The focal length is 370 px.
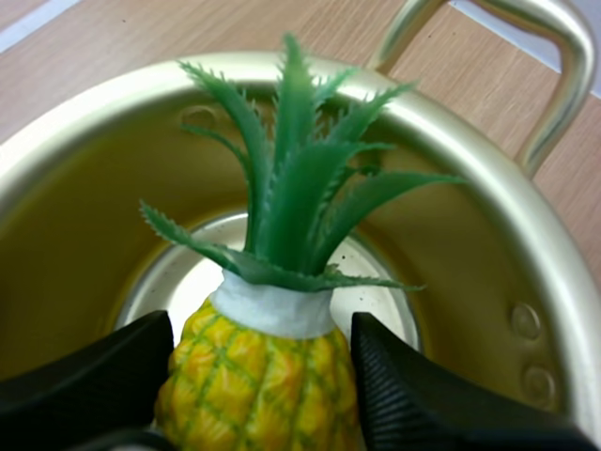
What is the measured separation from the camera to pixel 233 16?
194 mm

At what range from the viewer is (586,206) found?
0.162 m

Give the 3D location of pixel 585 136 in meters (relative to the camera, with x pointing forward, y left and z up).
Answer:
(0.173, -0.136, 0.044)

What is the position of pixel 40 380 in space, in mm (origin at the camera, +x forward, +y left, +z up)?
(72, 52, -30)

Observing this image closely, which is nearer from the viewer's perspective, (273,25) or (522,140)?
(522,140)

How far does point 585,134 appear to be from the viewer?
6.82 inches

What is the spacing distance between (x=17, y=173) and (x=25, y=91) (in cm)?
11.5

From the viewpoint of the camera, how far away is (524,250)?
8.6 centimetres

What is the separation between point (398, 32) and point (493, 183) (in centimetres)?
13.8

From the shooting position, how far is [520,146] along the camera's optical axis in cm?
17.2

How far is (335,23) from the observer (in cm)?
19.3

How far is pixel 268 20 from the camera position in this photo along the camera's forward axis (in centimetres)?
19.4

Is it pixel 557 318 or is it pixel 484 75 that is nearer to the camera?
pixel 557 318

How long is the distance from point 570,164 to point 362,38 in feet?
0.391

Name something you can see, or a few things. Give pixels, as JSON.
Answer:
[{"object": "pot", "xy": [470, 189]}, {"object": "toy pineapple", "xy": [253, 385]}]

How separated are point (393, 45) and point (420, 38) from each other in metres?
0.015

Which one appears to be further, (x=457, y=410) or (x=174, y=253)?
(x=174, y=253)

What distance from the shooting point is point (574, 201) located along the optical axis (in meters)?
0.163
